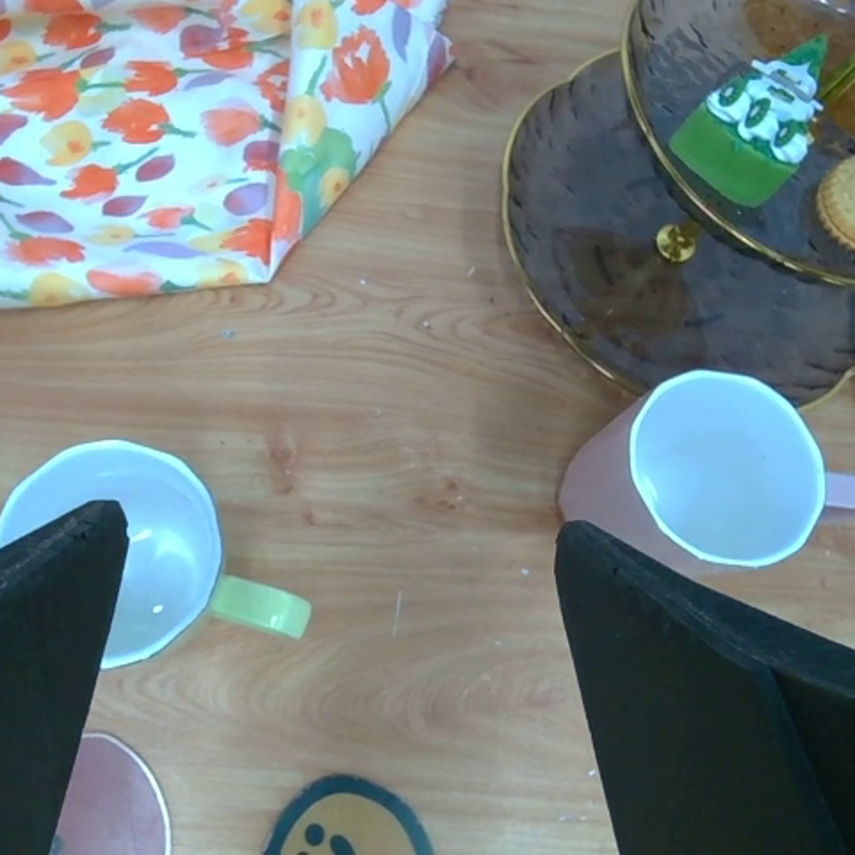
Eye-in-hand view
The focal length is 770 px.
> Discarding the one that sits lower in the picture, which of the green cake or the yellow-green mug is kept?
the green cake
> Suppose the photo is turned upside down. Does the green cake end up nearer the top than the yellow-green mug?
no
> Which side of the yellow-green mug is the midpoint between the green cake and the yellow-green mug, right or left?
right
> If a divider is placed between the yellow-green mug and the green cake, on which side of it in the image does the green cake end up, left or right?
right
